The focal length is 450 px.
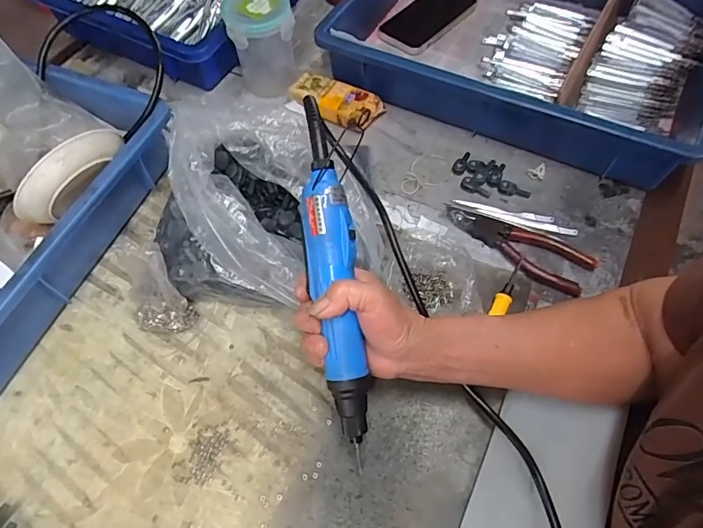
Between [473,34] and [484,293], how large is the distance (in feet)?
1.22

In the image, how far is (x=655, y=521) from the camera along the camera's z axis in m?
0.28

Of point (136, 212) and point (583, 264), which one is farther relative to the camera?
point (136, 212)

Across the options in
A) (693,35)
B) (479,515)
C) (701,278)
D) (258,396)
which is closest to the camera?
(701,278)

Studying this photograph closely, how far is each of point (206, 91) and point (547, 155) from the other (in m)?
0.42

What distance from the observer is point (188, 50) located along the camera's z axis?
1.720ft

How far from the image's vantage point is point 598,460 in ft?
1.15

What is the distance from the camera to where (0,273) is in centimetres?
42.1

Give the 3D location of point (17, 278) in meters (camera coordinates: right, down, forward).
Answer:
(-0.275, 0.012, 0.373)

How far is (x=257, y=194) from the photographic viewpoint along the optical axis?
1.542ft

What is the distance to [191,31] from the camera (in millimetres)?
556

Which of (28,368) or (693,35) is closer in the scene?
(28,368)

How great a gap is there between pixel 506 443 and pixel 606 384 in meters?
0.09

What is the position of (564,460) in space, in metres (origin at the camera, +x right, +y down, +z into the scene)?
(0.165, 0.152, 0.351)

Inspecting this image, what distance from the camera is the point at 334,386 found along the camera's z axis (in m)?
0.34

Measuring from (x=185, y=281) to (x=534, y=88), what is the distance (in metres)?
0.45

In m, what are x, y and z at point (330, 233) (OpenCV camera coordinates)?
(-0.016, -0.023, 0.347)

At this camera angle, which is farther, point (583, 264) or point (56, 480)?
point (583, 264)

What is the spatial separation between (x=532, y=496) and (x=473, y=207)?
0.899 feet

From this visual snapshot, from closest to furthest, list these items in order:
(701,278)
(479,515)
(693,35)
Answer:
(701,278), (479,515), (693,35)

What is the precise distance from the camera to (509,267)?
0.45m

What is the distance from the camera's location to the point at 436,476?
0.36 meters

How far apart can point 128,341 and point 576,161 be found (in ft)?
1.60
